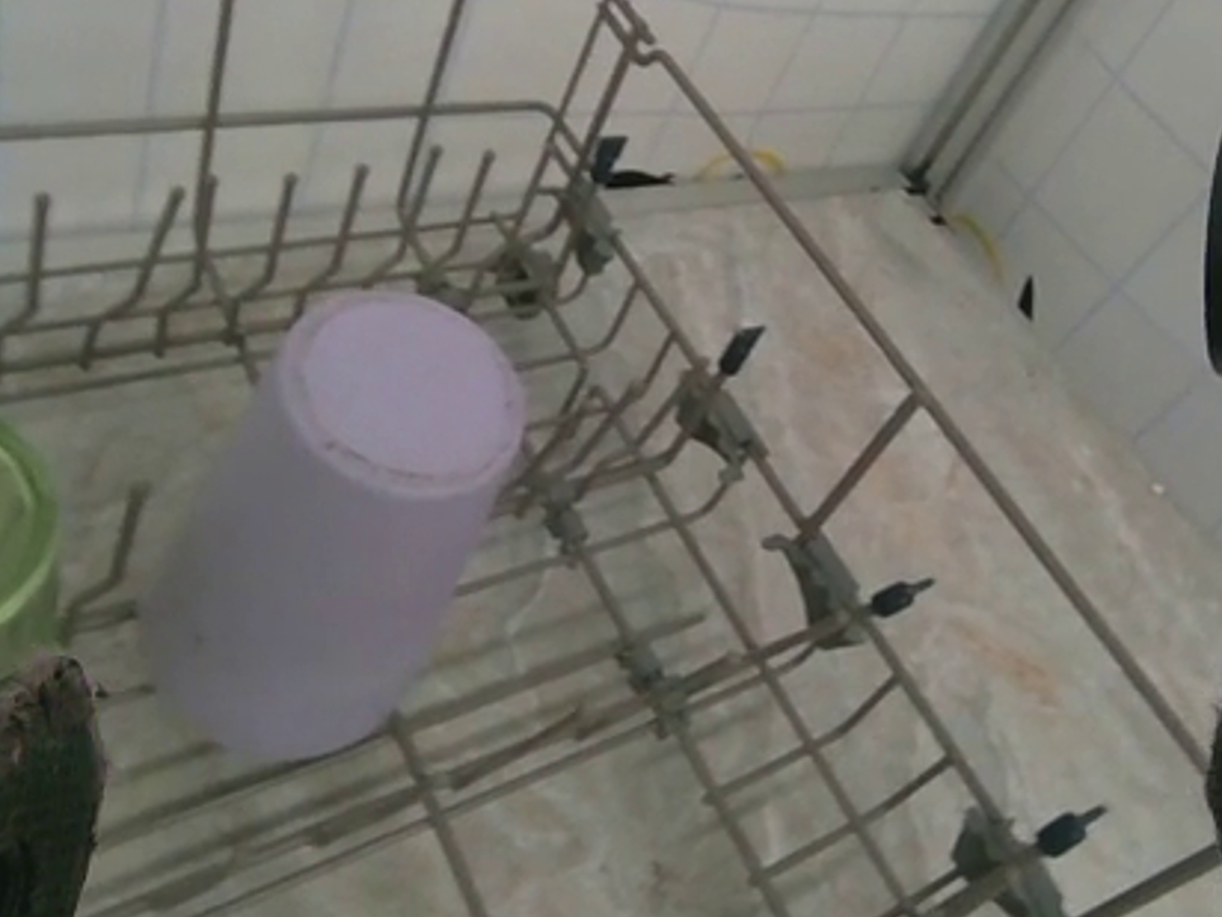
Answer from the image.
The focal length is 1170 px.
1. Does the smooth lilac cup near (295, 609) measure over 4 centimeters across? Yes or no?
yes
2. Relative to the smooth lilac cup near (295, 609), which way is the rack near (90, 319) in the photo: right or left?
left
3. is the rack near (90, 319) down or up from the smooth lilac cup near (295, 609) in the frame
up
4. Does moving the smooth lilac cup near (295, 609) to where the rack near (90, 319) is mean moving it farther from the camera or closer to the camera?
farther
